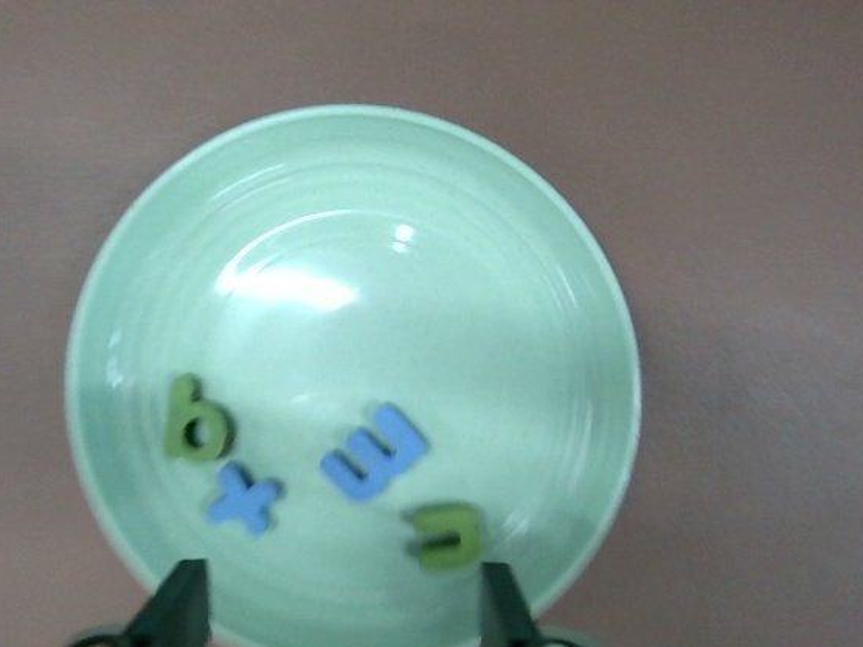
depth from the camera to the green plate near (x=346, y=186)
From the viewpoint of this photo, the green plate is 21.8 cm away.
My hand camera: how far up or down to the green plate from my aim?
The up/down offset of the green plate from the tool axis, in the end effector's frame, is 12.7 cm up.
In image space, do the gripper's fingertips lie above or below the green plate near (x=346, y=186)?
In the image, the gripper's fingertips are below the green plate near (x=346, y=186).
